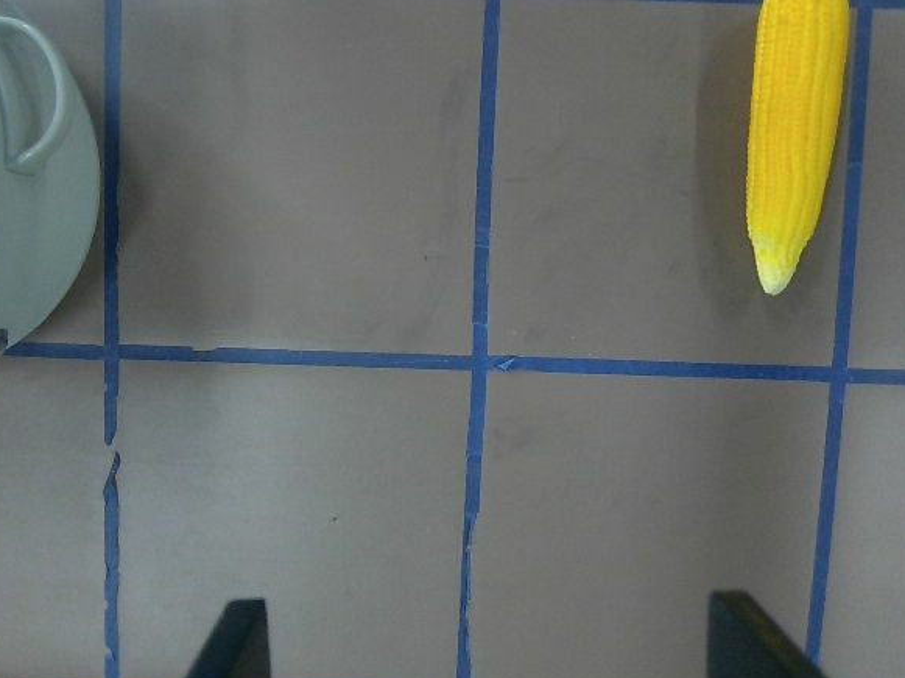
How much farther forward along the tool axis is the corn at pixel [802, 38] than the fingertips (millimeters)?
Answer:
282 mm forward.
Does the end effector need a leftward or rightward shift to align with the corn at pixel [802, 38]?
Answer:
Easy: right.
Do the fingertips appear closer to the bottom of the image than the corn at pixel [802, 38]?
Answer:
Yes.
